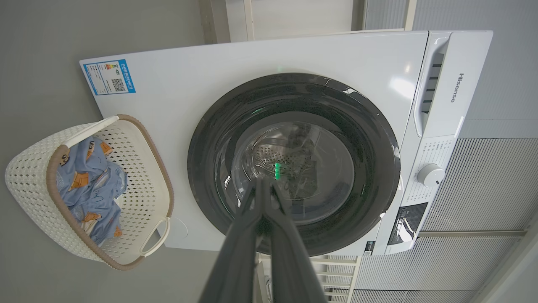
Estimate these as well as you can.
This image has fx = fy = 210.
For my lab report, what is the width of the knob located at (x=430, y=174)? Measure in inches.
2.1 inches
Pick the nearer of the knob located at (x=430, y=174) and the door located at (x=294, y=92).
the door
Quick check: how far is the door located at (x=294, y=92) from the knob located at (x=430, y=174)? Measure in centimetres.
35.2 centimetres
